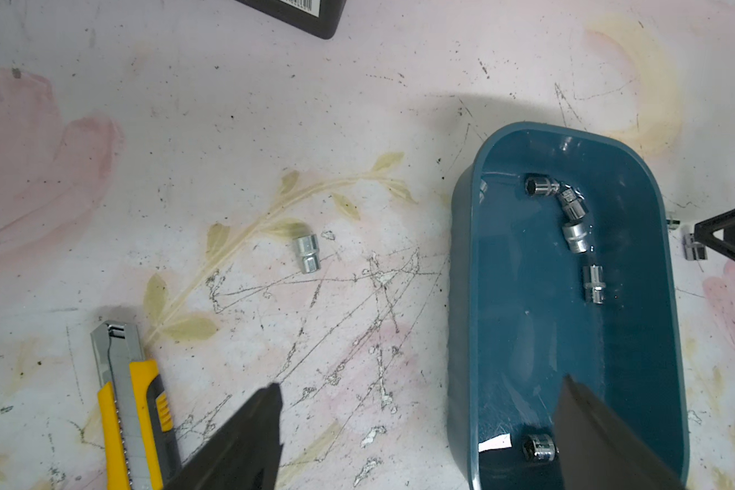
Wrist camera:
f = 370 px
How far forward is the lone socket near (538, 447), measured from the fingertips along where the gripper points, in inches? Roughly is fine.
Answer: 4 in.
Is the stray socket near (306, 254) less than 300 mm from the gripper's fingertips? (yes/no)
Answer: Yes.
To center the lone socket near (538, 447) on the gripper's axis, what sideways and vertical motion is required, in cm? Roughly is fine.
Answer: Right: 8 cm, down: 18 cm.
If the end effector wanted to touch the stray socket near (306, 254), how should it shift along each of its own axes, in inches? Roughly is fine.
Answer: Left: 3 in, down: 2 in, forward: 6 in.
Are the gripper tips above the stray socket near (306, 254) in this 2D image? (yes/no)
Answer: No.
